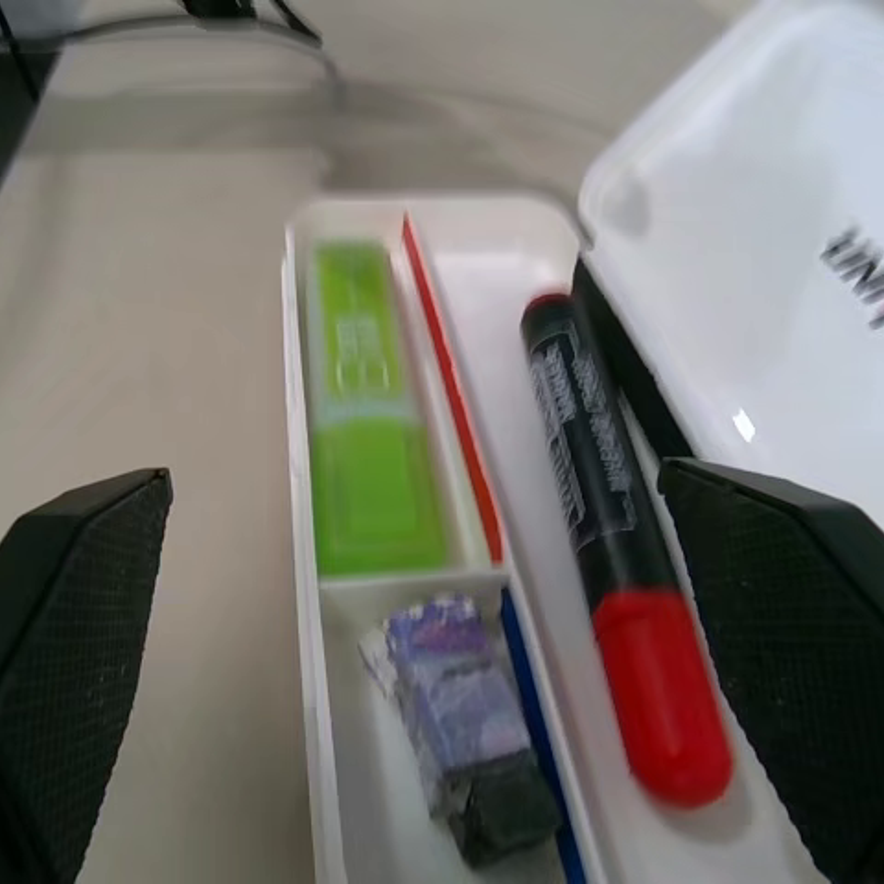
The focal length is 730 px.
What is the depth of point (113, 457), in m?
0.188
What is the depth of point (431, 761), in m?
0.127
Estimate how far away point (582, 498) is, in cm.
16.3
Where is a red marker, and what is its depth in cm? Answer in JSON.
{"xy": [656, 673], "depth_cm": 13.5}
